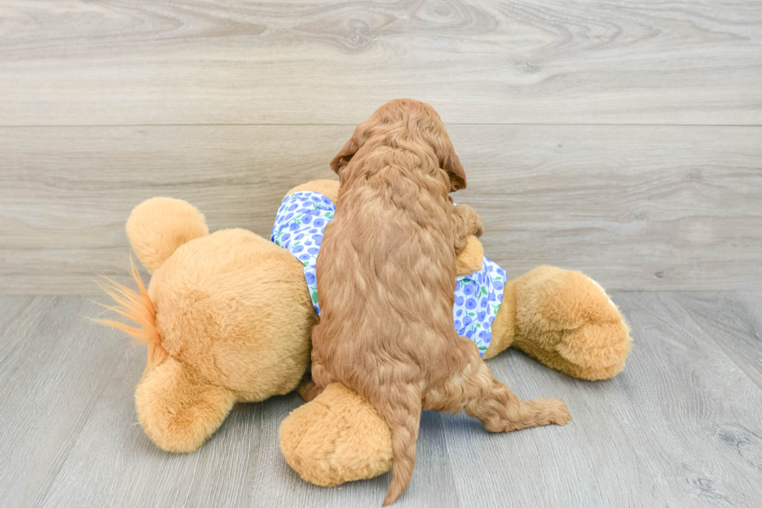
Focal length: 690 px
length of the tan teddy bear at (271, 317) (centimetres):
52.1
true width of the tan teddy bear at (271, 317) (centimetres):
28.9
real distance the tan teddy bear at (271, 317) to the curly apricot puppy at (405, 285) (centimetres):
14.4
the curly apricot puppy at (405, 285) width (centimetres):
12.4
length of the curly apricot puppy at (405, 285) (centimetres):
34.6
